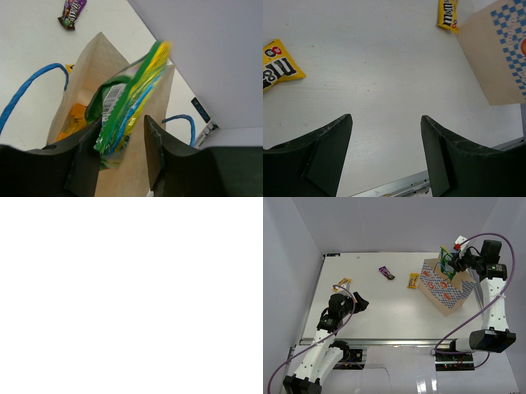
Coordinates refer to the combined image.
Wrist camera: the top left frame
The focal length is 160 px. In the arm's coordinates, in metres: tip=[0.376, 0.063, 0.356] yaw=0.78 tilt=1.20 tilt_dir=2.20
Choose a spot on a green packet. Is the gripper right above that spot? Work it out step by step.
Green packet: pixel (131, 102)
Where the gripper would land: (124, 118)
Error right in the picture ≈ -0.009 m (as if seen from straight overhead; perspective puts the point's pixel right of the landing spot)
Error up in the picture ≈ 0.006 m
Picture right, in the arm's axes = (cos(yaw), sin(yaw)) = (cos(0.78), sin(0.78)) = (0.711, 0.703)
Picture up, in the arm's axes = (-sin(yaw), cos(yaw)) = (-0.703, 0.711)
Move = error right * picture right + error up * picture up = -0.009 * (0.711, 0.703) + 0.006 * (-0.703, 0.711) = (-0.011, -0.002) m
New position = tip + move = (0.376, 0.063) + (-0.011, -0.002) = (0.365, 0.061) m
Distance to move = sqrt((-0.011)^2 + (-0.002)^2) = 0.011 m
Lined up (within 0.02 m)? 0.011 < 0.02, so yes
